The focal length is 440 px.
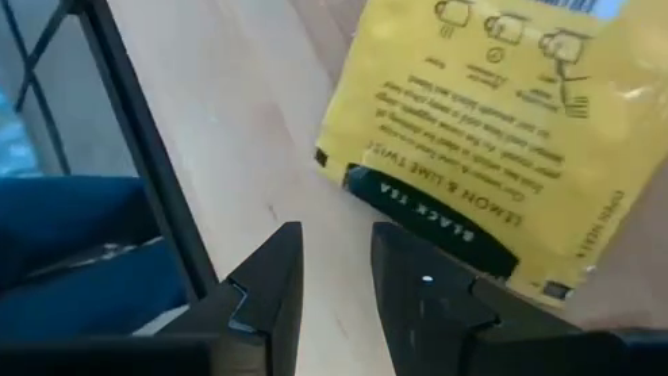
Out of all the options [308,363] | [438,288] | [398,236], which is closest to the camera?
[438,288]

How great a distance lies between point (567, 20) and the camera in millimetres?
80

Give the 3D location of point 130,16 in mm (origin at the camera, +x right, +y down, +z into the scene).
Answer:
(-71, -59, 146)

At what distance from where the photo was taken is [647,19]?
0.07m

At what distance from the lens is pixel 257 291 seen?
7.0cm

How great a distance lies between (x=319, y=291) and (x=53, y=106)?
78.44 inches

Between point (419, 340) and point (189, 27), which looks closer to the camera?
point (419, 340)

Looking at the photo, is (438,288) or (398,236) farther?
(398,236)

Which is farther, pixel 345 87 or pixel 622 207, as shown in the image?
pixel 345 87

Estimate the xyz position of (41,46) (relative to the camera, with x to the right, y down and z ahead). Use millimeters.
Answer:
(-1206, -581, 1705)

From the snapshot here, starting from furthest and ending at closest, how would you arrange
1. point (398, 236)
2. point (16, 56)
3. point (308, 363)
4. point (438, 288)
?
point (16, 56), point (308, 363), point (398, 236), point (438, 288)

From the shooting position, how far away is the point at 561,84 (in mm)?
82

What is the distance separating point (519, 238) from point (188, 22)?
110 millimetres

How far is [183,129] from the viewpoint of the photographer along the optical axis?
0.14m

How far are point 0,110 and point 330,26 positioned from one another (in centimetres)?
221.5

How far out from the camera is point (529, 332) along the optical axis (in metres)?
0.06

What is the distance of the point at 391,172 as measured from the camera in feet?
0.34

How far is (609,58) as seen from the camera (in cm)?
7.8

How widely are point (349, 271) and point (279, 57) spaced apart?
0.06m

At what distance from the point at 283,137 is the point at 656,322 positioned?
89mm

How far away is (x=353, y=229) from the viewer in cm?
11.3

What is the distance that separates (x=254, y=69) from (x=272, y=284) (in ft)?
0.23

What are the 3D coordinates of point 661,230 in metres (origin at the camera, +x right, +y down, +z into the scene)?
(0.056, 0.007, 0.080)
